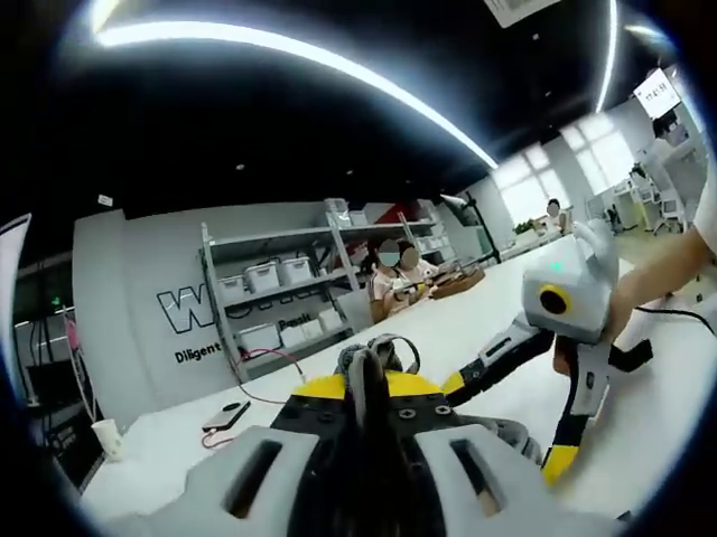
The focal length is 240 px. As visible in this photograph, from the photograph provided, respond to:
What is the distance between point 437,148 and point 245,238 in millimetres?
3280

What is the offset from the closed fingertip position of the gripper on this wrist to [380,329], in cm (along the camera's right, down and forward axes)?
(8.2, 23.1, 93.9)

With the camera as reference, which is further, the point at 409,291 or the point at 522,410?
the point at 409,291

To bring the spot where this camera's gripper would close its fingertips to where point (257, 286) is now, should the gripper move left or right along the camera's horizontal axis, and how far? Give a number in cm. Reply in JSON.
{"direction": "left", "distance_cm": 95.4}

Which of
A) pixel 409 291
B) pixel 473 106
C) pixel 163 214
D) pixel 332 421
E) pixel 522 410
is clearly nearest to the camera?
pixel 332 421

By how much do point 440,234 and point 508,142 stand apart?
2652 millimetres

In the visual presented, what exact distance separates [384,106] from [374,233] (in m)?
1.865

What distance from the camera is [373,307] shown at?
5.143 ft

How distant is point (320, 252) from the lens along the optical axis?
3.306 metres

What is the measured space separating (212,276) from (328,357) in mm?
1458

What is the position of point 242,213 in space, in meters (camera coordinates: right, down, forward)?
(-1.571, -0.717, 2.752)

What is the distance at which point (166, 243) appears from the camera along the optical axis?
6.434 feet

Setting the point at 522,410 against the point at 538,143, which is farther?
the point at 538,143

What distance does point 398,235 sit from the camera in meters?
4.164

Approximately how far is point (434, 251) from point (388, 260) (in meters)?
2.771

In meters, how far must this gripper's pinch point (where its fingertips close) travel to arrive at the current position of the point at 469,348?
0.386

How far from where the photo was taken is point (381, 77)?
5.178ft

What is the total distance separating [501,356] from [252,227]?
309.7 centimetres

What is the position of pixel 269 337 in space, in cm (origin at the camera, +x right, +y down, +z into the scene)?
(-91.1, 67.4, 211.5)

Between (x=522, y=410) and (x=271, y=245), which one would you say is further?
(x=271, y=245)

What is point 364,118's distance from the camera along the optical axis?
2.380 meters

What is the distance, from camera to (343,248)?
105.91 inches

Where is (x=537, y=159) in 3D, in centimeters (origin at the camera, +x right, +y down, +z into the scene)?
(413.3, -258.3, 405.3)

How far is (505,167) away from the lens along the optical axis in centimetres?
473.7

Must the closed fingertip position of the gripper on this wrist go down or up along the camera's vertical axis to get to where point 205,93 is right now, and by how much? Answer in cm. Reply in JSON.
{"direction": "up", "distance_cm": 147.9}

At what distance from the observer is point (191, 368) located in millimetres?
1749

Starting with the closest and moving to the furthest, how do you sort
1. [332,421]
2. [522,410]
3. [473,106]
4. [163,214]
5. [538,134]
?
[332,421]
[522,410]
[163,214]
[473,106]
[538,134]
